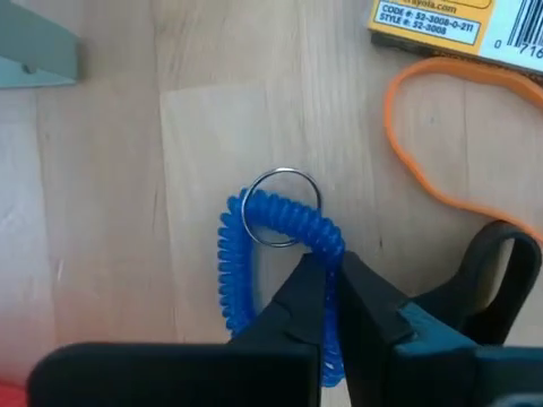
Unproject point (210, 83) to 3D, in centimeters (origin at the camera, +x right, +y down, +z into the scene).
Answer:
(-1.9, -3.8, 11.6)

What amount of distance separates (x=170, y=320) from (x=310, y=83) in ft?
0.293

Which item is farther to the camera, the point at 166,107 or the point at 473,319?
the point at 166,107

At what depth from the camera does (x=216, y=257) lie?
0.392ft

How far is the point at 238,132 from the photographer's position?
0.378 feet

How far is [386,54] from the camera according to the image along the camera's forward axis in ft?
0.339

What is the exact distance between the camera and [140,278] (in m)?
0.126

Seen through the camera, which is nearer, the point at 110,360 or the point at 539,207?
the point at 110,360

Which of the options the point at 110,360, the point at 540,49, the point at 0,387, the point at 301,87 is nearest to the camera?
the point at 110,360

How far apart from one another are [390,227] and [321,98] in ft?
0.142

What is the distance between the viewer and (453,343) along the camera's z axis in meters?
0.056

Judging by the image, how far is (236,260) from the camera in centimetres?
11.4

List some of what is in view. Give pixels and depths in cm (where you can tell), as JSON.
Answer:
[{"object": "orange rubber band", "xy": [391, 118]}, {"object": "yellow crayon box", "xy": [493, 28], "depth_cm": 8.7}, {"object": "blue coiled band", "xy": [231, 254]}, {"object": "small metal ring", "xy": [247, 211]}]

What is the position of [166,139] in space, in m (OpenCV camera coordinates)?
(-0.034, -0.021, 0.121)

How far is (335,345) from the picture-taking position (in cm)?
10.3

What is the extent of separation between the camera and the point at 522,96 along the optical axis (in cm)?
9.6

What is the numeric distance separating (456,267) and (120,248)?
108 millimetres

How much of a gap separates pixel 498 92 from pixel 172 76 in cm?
9.7
